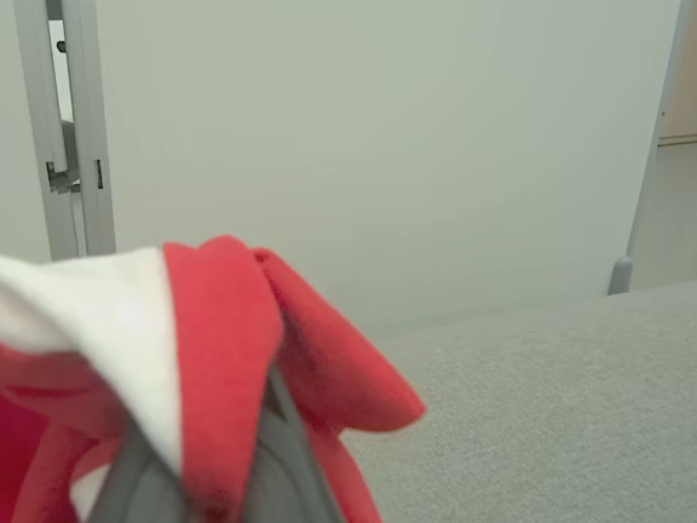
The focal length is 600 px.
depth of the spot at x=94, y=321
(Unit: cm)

The spot at x=94, y=321 sits about 8.1 cm away.

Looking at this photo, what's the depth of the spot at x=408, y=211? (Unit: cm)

Close to 92.5 cm.

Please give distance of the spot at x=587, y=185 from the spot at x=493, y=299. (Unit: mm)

Approximately 242 mm.

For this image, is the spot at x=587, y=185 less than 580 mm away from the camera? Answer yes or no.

no

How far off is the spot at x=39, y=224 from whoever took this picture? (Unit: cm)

That's 64.2 cm.

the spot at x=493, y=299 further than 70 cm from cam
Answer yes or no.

yes

